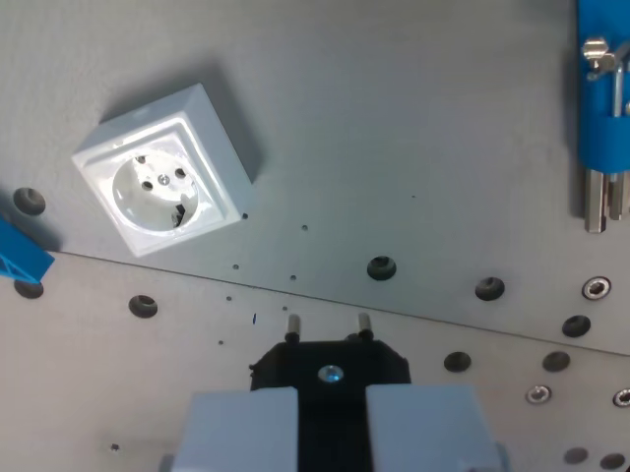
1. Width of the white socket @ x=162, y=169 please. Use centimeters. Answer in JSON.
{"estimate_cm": 7.4}
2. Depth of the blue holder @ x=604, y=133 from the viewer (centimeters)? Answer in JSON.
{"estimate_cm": 30.9}
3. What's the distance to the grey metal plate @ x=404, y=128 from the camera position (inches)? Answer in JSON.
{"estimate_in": 12.9}
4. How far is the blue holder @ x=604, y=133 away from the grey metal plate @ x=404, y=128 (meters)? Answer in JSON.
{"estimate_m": 0.102}
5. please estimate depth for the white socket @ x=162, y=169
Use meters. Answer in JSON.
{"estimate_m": 0.300}
